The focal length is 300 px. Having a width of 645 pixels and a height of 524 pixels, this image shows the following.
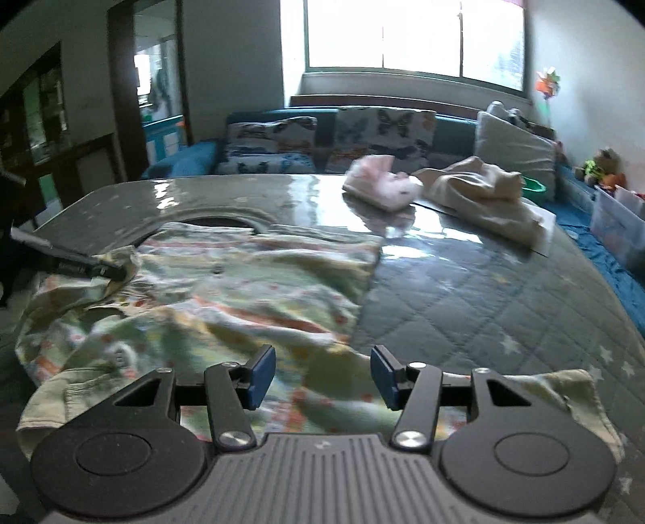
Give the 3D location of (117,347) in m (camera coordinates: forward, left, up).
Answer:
(0.213, 0.179, -0.060)

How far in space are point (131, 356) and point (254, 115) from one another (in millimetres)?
1987

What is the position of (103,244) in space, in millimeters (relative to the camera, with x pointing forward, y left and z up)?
(406, 369, 58)

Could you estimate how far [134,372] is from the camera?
0.202 meters

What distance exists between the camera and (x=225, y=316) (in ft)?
0.834

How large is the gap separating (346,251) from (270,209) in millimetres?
186

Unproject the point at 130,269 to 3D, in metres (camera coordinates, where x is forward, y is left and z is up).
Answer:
(0.324, 0.243, 0.012)

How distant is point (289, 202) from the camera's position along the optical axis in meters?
0.484

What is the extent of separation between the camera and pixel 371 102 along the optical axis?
1.897 m

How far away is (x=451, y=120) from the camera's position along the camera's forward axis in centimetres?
157.1

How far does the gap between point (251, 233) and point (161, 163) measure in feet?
4.533

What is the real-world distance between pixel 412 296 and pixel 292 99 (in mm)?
2160

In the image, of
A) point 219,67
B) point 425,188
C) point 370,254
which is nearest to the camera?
point 370,254

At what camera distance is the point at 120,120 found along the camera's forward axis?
1.998m

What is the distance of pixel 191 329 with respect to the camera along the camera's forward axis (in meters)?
0.235

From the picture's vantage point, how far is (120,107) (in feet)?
6.312

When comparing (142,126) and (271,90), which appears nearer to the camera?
(271,90)

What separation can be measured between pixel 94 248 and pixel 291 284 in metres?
0.374

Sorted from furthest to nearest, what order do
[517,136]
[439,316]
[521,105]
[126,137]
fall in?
[126,137], [521,105], [517,136], [439,316]

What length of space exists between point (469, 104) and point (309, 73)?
4.557 feet

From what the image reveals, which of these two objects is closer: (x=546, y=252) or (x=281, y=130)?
(x=546, y=252)

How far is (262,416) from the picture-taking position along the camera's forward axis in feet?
0.585

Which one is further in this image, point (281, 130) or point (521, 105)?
point (521, 105)
